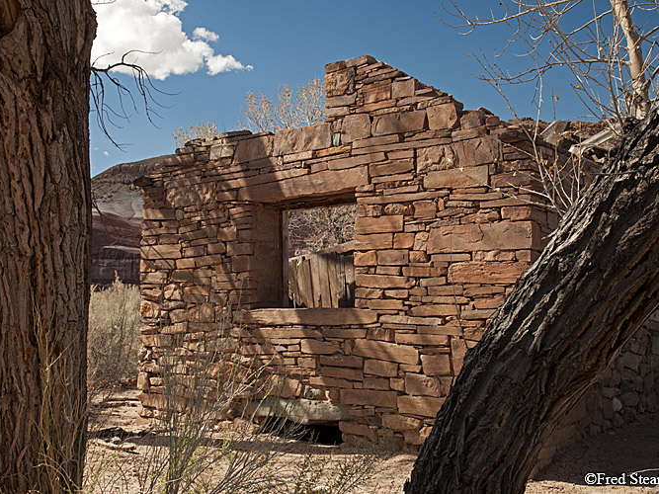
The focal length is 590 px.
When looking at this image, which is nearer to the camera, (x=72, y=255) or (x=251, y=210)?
(x=72, y=255)

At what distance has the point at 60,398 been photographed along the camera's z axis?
272 centimetres

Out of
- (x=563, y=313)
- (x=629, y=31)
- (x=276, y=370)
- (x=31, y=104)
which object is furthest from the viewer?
(x=276, y=370)

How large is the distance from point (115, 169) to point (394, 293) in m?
18.3

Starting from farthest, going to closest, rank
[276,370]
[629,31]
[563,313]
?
[276,370] > [629,31] > [563,313]

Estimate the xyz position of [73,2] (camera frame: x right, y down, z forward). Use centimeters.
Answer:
(-128, -123, 293)

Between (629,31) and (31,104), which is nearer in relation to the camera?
(31,104)

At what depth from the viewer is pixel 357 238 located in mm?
5404

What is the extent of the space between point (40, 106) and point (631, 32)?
4.41 m

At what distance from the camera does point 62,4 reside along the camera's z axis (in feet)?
9.38

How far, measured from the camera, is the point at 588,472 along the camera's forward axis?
4.77m

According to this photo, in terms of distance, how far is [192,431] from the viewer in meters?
2.57

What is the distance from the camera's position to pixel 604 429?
5.55 meters

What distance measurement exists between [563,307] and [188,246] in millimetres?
4900

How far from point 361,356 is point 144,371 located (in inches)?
106

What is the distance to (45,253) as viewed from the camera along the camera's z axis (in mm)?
2799

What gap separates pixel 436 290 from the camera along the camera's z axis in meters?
4.96

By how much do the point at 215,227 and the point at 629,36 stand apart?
410cm

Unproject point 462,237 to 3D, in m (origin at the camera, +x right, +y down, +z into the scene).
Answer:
(1.09, -0.08, 4.85)

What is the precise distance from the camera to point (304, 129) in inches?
223

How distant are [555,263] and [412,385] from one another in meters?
3.17

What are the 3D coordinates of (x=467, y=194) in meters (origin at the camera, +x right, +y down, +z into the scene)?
(1.13, -0.43, 4.85)

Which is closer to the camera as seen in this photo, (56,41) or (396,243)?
(56,41)
